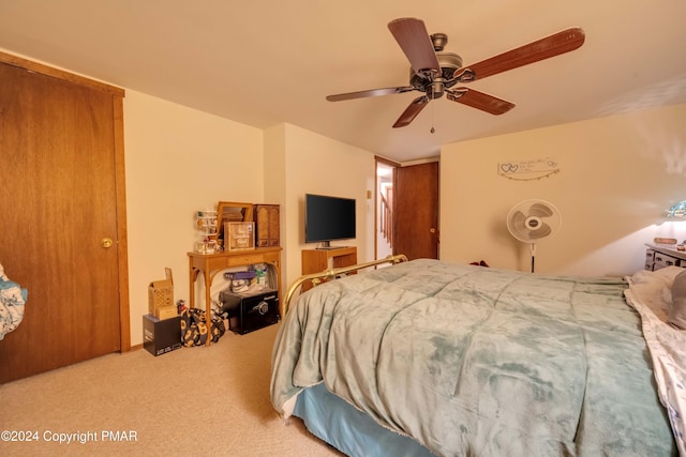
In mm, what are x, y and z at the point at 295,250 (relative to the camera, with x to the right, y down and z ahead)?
(-582, 275, 3322)

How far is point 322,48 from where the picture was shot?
1.80 m

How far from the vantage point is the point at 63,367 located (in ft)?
6.81

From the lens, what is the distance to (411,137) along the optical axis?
11.9 ft

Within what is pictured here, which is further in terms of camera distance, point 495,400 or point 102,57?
point 102,57

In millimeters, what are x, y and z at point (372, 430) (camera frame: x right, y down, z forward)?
(129, 883, 1188)

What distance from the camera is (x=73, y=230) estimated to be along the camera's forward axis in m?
2.09

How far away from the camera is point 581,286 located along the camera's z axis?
1705 mm

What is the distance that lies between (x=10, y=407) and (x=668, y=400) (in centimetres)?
306

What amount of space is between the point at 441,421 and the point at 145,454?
1435 millimetres

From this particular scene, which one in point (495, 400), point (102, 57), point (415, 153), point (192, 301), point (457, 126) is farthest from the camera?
point (415, 153)

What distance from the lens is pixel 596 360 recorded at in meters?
0.84

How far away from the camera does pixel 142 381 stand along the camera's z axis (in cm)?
192

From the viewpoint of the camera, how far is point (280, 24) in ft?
5.21

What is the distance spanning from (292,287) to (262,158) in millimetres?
2316

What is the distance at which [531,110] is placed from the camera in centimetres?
277

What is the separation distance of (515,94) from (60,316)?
4109 mm

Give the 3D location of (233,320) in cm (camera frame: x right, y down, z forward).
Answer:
(-115, 97, 286)

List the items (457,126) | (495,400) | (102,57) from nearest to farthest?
(495,400)
(102,57)
(457,126)

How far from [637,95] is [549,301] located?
2.46m

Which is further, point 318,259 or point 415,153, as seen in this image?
point 415,153

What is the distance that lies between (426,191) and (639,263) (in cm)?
273
